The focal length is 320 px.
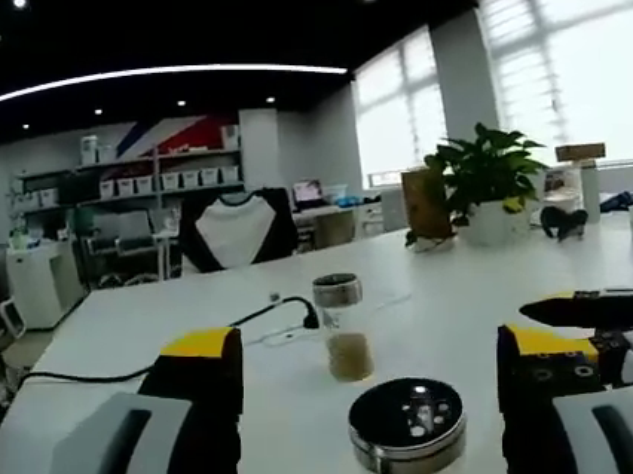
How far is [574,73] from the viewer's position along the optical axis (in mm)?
1465

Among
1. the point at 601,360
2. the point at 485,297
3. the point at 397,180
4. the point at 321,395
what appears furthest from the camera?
the point at 397,180

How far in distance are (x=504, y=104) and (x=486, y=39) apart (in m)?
0.657

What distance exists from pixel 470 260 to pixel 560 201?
51.0 centimetres

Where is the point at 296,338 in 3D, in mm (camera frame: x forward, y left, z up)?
(481, 36, -161)

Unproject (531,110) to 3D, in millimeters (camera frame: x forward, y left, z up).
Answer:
(1925, -1710, 988)

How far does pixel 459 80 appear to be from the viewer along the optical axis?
97.59 inches

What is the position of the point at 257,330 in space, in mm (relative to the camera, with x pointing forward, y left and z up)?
(524, 106, -164)

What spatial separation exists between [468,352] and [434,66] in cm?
321.6

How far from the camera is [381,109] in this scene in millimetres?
3773

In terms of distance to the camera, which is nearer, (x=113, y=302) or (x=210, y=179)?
(x=113, y=302)

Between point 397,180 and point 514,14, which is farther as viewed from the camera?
point 397,180

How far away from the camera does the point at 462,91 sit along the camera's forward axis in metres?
2.481

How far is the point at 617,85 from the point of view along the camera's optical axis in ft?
3.854

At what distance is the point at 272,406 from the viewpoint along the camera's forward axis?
313 millimetres

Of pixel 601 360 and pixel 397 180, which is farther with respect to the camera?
pixel 397 180

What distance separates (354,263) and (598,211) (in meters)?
0.856

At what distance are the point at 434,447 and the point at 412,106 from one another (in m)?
3.668

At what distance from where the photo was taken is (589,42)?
4.087 feet

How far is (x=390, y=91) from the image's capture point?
3.538 m

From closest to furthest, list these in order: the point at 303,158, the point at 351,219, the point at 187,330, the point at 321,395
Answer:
1. the point at 321,395
2. the point at 187,330
3. the point at 351,219
4. the point at 303,158

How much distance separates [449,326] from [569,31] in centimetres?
249.5

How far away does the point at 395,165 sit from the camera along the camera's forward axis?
3733 millimetres
